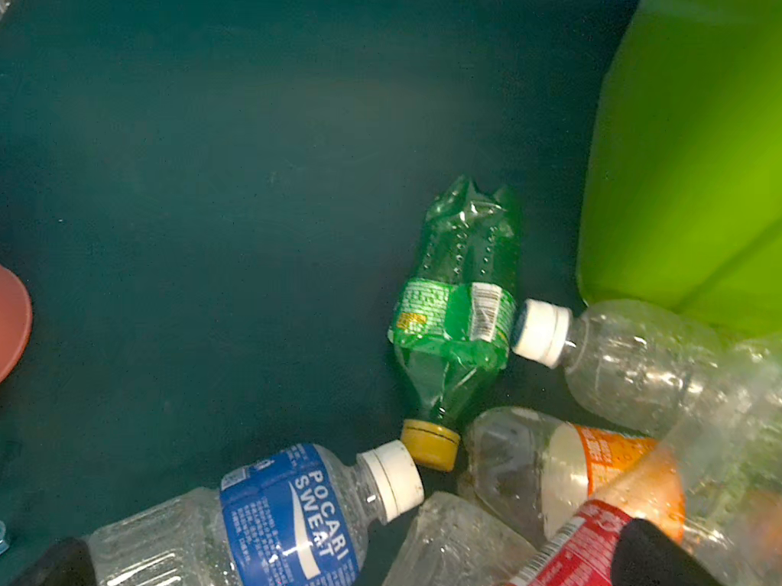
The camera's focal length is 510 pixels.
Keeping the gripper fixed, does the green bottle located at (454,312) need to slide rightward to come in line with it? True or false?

False.

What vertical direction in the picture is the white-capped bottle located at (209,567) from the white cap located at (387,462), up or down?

Down.

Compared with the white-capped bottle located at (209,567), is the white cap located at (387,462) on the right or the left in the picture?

Right.

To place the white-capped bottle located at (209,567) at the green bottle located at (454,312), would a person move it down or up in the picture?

Up.

